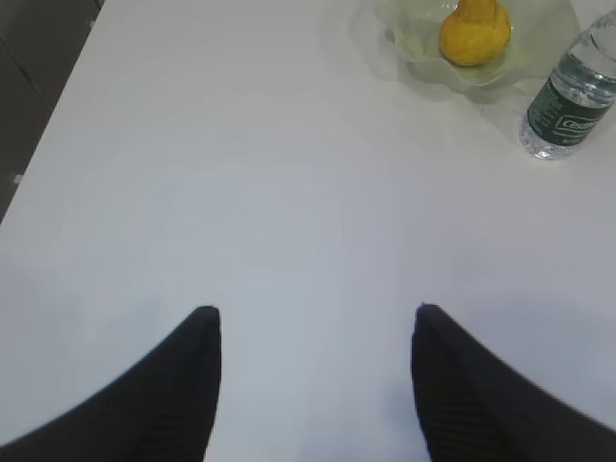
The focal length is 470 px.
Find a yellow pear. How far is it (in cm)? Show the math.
Location: (475, 33)
Edges: (440, 33), (510, 33)
Size in the image = 510 − 440 = 70 px
Physical size ≈ 7.3 cm
Depth = focal length × physical size ÷ size in the image = 470 × 7.3 ÷ 70 = 49.0 cm
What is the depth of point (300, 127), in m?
0.502
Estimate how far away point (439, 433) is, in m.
0.100
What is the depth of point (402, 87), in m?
0.535
